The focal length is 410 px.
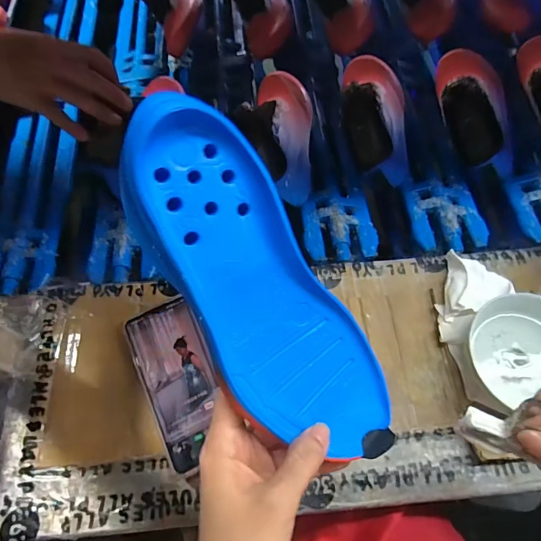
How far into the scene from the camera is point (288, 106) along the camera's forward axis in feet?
1.834

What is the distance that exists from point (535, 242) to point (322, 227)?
268 millimetres

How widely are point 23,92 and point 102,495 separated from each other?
41.6 cm

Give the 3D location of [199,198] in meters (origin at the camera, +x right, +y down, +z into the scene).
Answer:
(-0.040, -0.040, 0.229)

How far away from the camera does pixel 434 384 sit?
0.397 meters

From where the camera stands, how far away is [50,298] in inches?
17.67

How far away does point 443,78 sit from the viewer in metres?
0.623

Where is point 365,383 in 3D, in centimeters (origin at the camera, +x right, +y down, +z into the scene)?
(6.5, 7.7, 27.9)

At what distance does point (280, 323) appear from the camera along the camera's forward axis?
10.06 inches

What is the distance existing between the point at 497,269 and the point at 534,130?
0.941ft

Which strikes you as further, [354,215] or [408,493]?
[354,215]

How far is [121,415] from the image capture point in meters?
0.394

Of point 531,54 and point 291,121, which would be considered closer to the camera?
point 291,121

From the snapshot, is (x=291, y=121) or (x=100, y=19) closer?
(x=291, y=121)

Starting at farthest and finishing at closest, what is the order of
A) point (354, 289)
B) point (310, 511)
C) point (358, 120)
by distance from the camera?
point (358, 120) > point (354, 289) > point (310, 511)

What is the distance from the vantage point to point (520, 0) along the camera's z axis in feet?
2.282

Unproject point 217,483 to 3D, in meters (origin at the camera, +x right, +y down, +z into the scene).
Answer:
(-0.030, 0.121, 0.231)

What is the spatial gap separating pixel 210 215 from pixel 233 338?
0.073 meters

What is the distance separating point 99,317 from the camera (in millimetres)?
425

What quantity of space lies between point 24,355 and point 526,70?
806 mm

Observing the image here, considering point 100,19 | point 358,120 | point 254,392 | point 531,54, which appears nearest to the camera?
point 254,392

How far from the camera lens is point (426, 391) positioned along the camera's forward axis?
15.54 inches

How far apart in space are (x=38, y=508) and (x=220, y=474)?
0.794 feet
